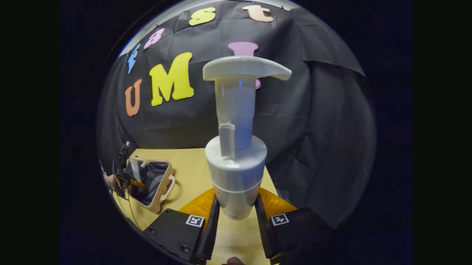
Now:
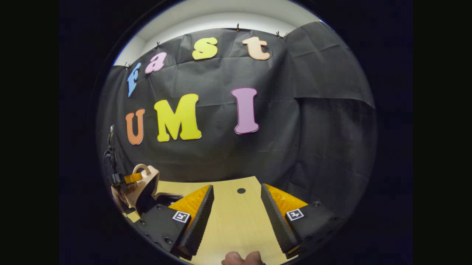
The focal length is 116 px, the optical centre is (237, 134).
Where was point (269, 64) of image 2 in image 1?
[273, 25]
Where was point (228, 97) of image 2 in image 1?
[224, 52]
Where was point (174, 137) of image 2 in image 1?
[167, 99]
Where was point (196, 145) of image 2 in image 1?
[188, 105]
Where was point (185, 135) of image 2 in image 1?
[177, 94]
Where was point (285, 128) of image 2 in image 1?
[293, 91]
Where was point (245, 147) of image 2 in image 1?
hidden
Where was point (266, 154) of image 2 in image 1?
[268, 118]
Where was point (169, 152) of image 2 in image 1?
[161, 116]
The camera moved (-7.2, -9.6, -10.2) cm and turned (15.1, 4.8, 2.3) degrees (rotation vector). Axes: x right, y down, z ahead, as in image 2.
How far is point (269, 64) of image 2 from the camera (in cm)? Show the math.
Match in image 1: (273, 25)
Lens distortion: too large to triangulate
Depth by eye ~ 67.9 cm
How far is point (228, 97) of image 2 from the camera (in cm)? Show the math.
Match in image 1: (224, 52)
Lens distortion: too large to triangulate
Depth by eye ~ 67.5 cm
